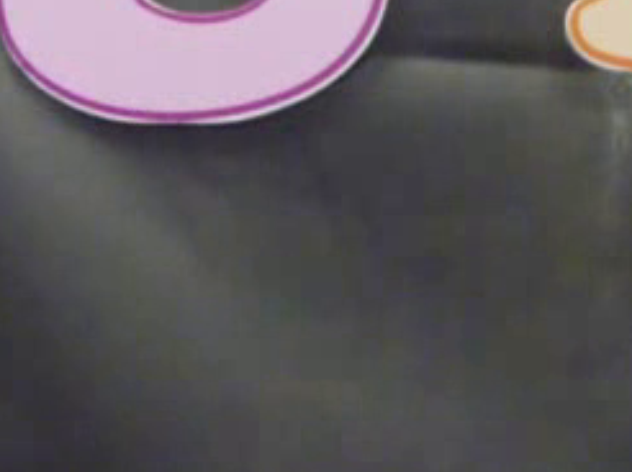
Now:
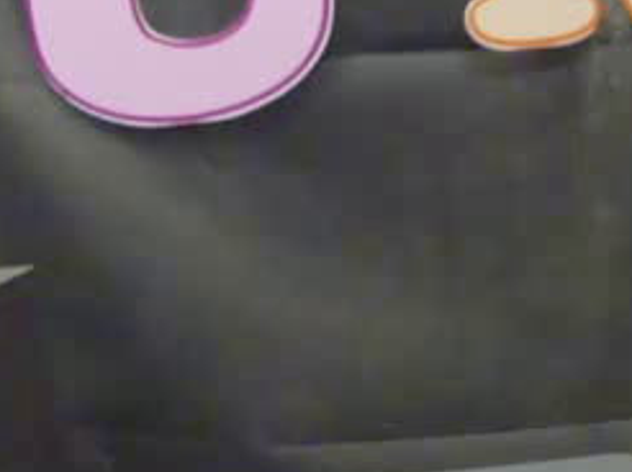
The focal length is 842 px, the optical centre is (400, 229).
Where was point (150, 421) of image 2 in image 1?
out of view
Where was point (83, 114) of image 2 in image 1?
[46, 96]
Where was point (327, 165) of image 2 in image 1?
[354, 198]
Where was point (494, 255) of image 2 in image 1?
[556, 338]
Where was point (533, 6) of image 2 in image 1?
out of view
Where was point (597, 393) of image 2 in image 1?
out of view
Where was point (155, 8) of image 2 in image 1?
out of view
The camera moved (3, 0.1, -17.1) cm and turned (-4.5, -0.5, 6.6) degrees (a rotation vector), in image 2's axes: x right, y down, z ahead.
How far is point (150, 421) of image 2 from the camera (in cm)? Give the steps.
Match in image 1: out of view, so can't triangulate
Depth ~ 70.4 cm
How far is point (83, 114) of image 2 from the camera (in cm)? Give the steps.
Match in image 1: (46, 96)
Lens distortion: too large to triangulate
Depth ~ 66.0 cm
